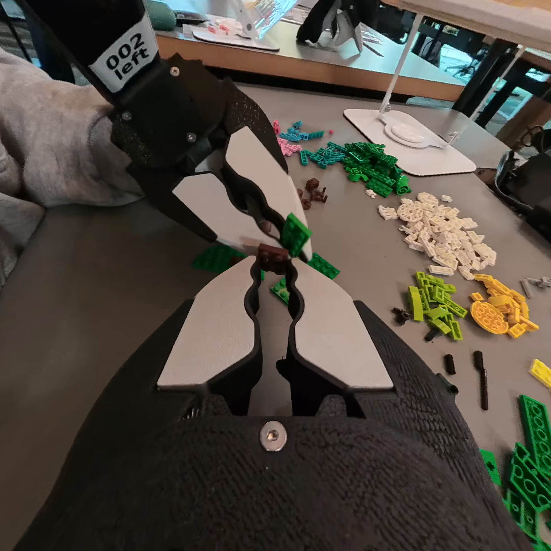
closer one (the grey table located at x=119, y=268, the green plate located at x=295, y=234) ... green plate
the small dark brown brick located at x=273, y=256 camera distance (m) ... 0.126
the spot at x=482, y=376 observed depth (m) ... 0.182
